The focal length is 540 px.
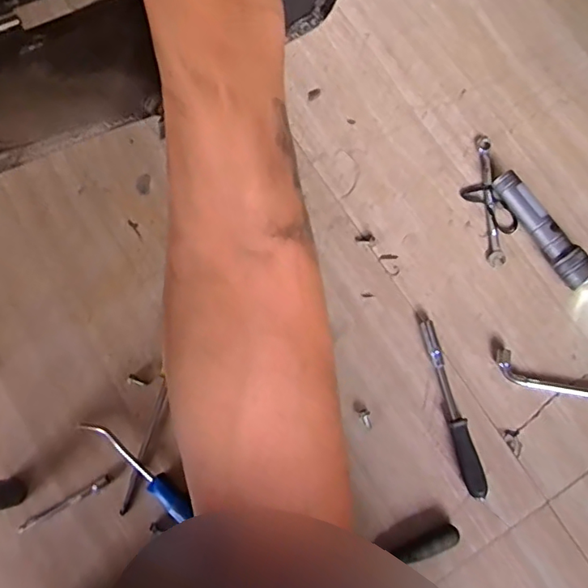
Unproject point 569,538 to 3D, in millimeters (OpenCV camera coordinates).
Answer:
(289, 256, 544)

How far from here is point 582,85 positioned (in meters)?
0.636

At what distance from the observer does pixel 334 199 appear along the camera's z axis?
2.063ft

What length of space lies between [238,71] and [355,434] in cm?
43.3

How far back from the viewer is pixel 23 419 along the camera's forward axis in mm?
583

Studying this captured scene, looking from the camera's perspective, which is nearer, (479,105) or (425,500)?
(425,500)

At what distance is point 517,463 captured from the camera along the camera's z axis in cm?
53.7

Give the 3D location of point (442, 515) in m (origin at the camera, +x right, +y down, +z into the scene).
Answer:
(0.150, 0.224, 0.533)

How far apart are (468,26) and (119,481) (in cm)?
66.6

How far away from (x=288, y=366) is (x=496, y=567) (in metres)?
0.428

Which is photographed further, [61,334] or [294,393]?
[61,334]

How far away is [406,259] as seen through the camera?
1.983ft

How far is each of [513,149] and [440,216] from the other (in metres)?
0.123

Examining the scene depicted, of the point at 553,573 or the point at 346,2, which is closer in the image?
the point at 553,573

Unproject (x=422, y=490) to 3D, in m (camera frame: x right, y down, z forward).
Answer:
(0.132, 0.202, 0.543)

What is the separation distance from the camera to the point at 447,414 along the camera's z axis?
55.3 centimetres

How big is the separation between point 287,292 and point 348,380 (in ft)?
1.219

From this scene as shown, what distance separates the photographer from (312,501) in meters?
0.237

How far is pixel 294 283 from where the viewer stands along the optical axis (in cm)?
23.1

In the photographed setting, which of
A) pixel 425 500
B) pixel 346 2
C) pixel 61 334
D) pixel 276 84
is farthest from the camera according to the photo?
pixel 346 2

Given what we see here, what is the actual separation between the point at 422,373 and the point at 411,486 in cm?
11.7

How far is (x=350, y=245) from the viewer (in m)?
0.611

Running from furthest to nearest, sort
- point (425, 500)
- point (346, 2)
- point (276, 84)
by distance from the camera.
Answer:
point (346, 2), point (425, 500), point (276, 84)
